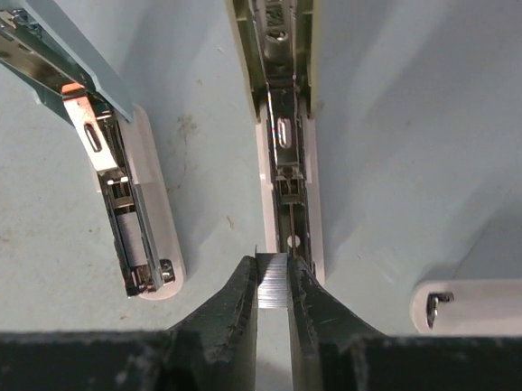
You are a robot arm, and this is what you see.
In this picture, the stapler at (x=22, y=31) is left of the gripper or right?
Answer: Left!
Robot, how far forward along the gripper's pointing direction is the stapler at (x=22, y=31) from your fingertips? No need to be exact.
Answer: It's 4 cm.
